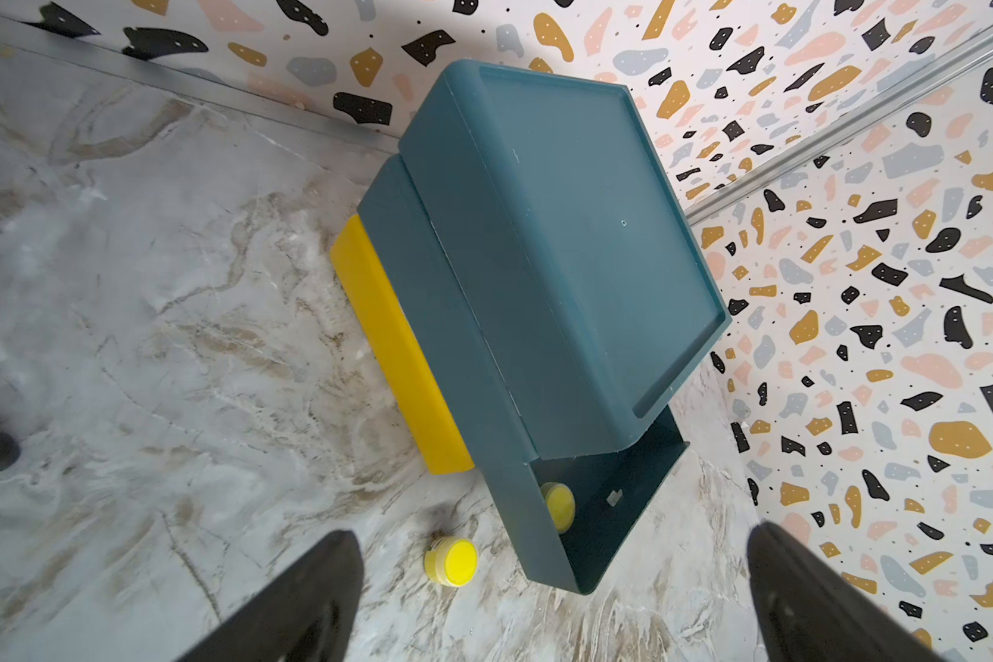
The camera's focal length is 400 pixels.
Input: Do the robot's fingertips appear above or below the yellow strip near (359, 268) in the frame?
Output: Below.
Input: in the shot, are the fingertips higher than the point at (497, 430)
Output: No.
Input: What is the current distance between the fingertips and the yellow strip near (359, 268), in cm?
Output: 27.6 cm.
